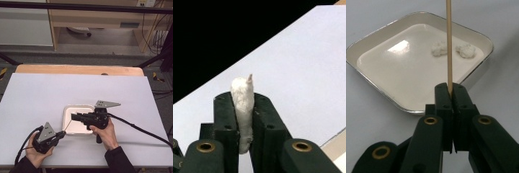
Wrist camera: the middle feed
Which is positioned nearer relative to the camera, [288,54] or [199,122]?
[199,122]

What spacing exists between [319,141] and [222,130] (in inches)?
7.63

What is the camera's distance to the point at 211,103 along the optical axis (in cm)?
40.9

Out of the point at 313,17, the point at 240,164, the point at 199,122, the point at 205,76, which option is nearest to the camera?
the point at 240,164

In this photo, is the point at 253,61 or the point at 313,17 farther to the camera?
the point at 313,17

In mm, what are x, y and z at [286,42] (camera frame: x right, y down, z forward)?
(55, -92, 494)

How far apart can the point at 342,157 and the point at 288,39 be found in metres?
0.33

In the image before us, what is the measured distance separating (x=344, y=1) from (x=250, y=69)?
277mm

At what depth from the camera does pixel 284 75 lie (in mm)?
388

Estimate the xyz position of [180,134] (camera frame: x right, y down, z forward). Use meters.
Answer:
(-0.134, 0.082, 0.363)

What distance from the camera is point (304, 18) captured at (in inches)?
22.14

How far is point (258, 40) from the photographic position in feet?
3.79

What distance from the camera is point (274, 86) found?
37.3 centimetres

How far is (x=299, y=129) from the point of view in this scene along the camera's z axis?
27.5 cm

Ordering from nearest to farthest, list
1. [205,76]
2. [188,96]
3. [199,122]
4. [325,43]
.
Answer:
[199,122], [325,43], [188,96], [205,76]

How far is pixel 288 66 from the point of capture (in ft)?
1.33

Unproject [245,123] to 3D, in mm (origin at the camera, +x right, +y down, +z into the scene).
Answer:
(-6, 16, 97)

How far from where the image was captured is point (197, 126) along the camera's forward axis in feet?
1.19

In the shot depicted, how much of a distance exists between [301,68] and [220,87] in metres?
0.16

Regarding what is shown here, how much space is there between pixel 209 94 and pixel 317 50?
0.704ft

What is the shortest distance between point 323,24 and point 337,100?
249mm

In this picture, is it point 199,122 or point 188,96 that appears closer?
point 199,122

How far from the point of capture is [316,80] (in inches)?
13.43
